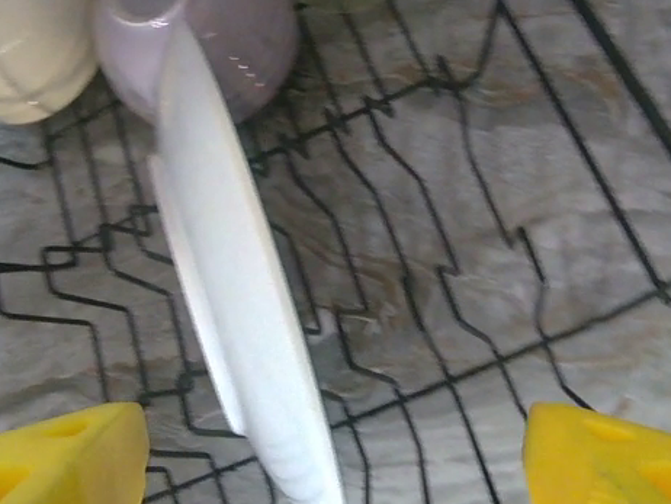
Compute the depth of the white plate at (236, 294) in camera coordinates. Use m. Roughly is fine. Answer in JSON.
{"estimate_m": 0.14}

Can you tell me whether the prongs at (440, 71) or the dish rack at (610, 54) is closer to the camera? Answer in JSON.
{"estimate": "dish rack"}

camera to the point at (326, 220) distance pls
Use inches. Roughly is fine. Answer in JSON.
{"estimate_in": 13}

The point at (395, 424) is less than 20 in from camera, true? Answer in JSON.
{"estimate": true}

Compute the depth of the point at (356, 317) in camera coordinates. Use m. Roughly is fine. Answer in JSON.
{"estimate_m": 0.31}

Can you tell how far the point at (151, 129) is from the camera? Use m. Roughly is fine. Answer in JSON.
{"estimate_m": 0.36}

